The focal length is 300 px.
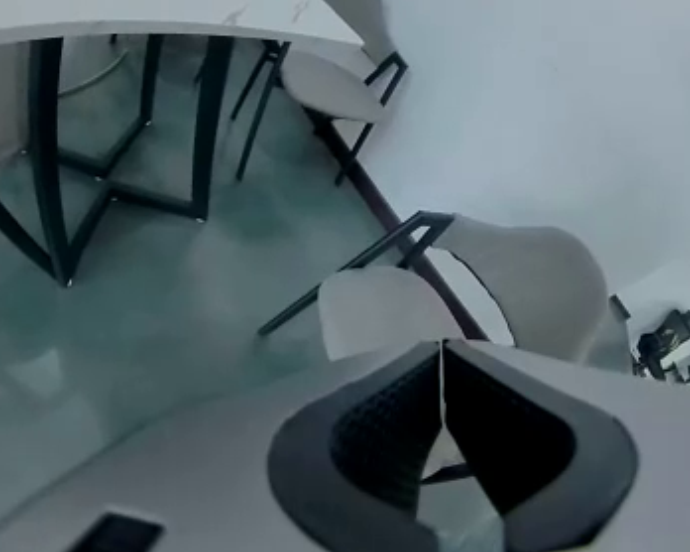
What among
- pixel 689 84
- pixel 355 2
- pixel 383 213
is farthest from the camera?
pixel 383 213

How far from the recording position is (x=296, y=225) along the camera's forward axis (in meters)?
1.170

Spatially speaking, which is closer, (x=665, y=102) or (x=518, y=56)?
(x=665, y=102)

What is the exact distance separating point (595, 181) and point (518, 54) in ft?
1.772

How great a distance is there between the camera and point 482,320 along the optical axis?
1.279m

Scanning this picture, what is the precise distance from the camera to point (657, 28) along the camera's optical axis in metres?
0.368

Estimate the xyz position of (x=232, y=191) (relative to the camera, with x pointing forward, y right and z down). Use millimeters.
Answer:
(1083, -416, -286)

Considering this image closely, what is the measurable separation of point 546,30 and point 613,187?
61.0 cm

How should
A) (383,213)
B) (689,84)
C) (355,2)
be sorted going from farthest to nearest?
(383,213) > (355,2) > (689,84)

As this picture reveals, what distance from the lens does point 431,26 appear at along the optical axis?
873mm

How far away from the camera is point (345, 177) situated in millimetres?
1440

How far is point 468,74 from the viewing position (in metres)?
0.868

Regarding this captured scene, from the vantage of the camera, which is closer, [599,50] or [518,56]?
[599,50]

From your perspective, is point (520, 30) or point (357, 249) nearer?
point (520, 30)

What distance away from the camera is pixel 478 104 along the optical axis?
2.934ft

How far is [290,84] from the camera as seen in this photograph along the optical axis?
0.823 meters

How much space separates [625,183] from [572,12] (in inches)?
24.89

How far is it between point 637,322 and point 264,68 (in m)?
4.570

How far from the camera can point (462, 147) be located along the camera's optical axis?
101.1cm

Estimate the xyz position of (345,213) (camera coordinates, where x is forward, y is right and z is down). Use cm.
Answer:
(133.5, -0.1, -27.3)

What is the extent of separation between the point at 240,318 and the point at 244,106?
3.198ft

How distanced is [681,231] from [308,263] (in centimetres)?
133.3

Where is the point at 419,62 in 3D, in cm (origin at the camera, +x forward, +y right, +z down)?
(97.3, 26.0, -84.9)
